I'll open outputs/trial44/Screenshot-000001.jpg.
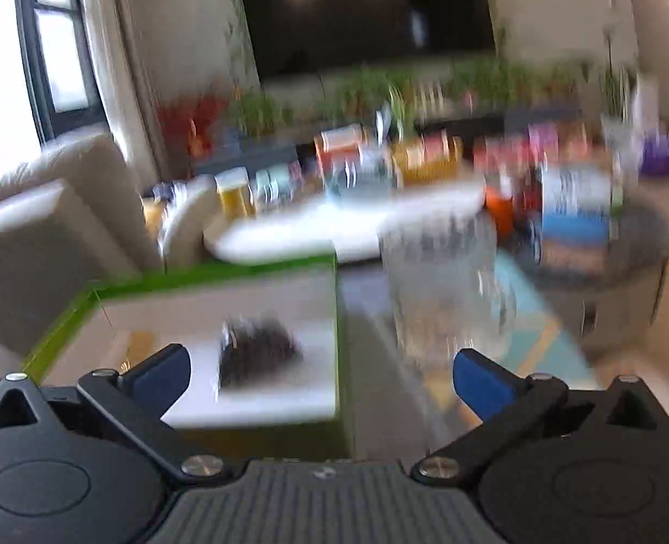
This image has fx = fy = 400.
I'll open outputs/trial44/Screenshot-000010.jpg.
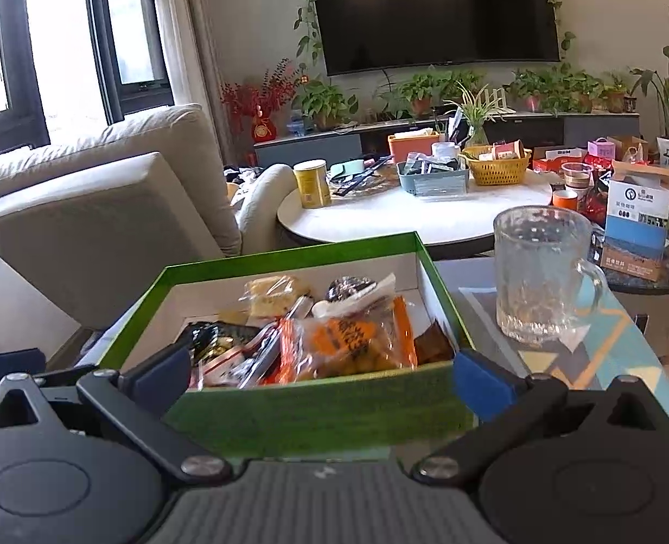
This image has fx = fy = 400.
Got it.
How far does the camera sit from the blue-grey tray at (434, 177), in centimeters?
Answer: ~96.4 cm.
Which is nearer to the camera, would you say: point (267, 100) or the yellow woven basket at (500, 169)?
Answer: The yellow woven basket at (500, 169).
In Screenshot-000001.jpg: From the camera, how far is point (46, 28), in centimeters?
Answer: ~148.7 cm.
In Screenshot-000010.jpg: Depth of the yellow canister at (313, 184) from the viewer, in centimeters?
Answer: ~105.7 cm.
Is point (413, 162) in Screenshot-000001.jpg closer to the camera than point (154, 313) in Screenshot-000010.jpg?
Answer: No.
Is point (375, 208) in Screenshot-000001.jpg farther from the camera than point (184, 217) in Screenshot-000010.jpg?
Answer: Yes.
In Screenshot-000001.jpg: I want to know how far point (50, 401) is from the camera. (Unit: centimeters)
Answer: ~7.1 cm.
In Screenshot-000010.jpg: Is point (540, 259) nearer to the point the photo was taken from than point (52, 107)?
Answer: Yes.
